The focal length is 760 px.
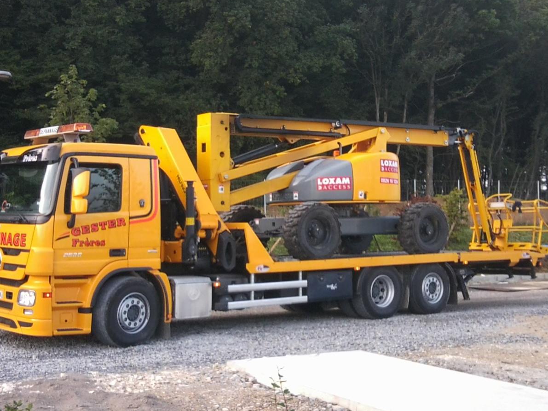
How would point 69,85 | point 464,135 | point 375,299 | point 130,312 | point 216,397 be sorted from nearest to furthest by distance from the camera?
point 216,397
point 130,312
point 375,299
point 464,135
point 69,85

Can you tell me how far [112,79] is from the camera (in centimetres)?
3212

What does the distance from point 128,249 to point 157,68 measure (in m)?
25.3

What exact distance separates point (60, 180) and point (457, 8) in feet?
97.9

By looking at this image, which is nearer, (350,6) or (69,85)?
(69,85)

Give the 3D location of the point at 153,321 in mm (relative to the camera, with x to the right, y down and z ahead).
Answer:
(-1708, 1646, 10674)

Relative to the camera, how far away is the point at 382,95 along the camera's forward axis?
38379 millimetres

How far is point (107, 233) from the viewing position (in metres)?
10.3

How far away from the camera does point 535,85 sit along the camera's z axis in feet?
149

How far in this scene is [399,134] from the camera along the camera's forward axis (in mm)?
15250

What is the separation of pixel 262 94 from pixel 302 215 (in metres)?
19.7

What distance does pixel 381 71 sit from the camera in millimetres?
37888

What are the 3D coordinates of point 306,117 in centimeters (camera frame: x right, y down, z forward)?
(160, -434, 3711)

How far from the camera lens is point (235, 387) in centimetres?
778

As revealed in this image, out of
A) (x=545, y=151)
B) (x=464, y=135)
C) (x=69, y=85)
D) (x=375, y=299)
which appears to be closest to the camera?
(x=375, y=299)

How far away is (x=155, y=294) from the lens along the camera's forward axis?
10.7 m

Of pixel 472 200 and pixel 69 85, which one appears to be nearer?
pixel 472 200

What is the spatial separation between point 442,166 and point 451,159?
2.57 ft

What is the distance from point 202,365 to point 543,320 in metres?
7.20

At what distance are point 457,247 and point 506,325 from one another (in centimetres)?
1230

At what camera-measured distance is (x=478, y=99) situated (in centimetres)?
4227

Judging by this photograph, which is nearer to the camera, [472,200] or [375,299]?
[375,299]

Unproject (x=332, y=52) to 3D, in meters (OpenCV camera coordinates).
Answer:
(2.69, -7.02, 34.72)
